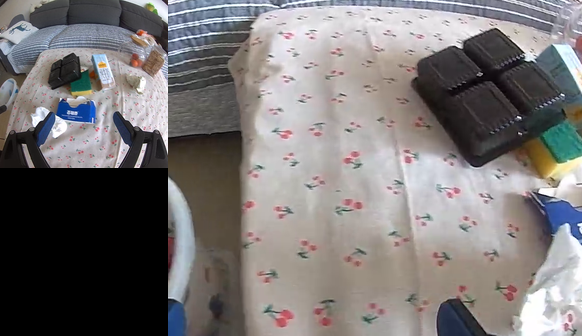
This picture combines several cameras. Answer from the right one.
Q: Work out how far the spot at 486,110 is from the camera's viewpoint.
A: 9.5 inches
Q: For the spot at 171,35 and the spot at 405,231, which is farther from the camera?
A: the spot at 171,35
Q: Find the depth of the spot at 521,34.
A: 16.8 inches
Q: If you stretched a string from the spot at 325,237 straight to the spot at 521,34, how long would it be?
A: 16.9 inches
